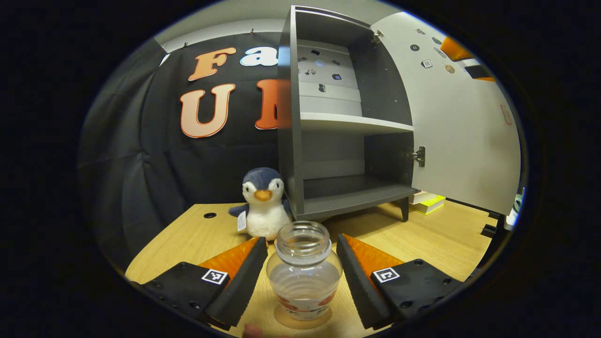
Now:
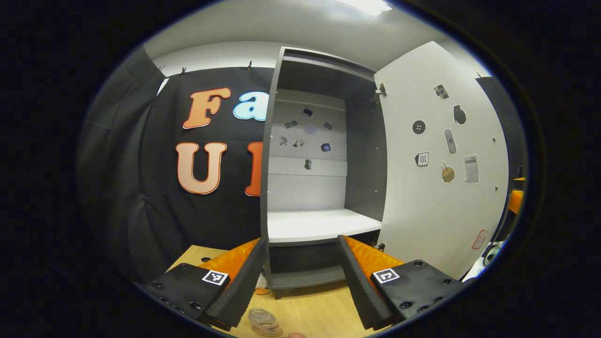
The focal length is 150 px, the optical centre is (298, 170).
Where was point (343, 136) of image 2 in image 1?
[351, 70]
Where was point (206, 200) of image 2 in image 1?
[211, 142]
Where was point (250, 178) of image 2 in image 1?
[260, 111]
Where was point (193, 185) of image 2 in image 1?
[197, 129]
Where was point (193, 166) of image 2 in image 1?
[198, 110]
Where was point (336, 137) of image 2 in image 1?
[345, 71]
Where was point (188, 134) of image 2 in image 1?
[193, 85]
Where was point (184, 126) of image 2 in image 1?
[189, 78]
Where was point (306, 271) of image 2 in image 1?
[342, 192]
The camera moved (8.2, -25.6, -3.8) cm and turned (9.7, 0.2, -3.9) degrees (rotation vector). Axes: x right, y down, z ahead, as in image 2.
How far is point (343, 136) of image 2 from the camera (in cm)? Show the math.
Same point in image 1: (351, 70)
Lens distortion: too large to triangulate
Depth ≈ 69.6 cm
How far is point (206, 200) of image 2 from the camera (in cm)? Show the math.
Same point in image 1: (211, 142)
Lens distortion: too large to triangulate
Depth ≈ 69.2 cm
